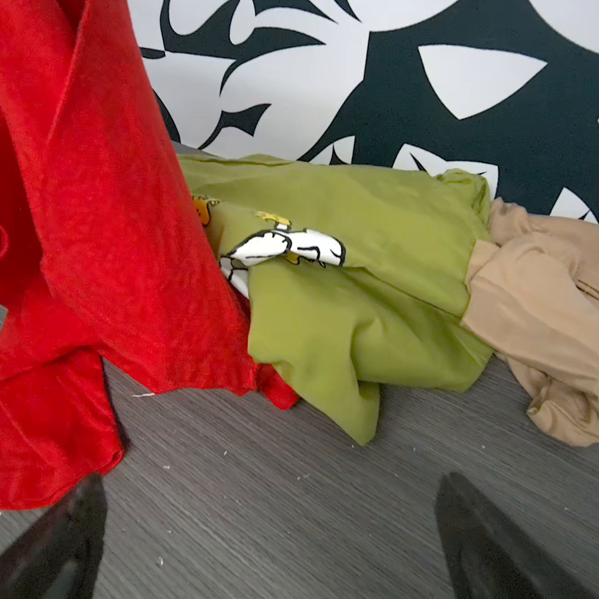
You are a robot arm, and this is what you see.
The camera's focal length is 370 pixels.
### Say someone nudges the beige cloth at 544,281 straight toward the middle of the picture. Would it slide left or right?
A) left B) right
A

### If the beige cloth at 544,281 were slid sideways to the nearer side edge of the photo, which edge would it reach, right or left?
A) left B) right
B

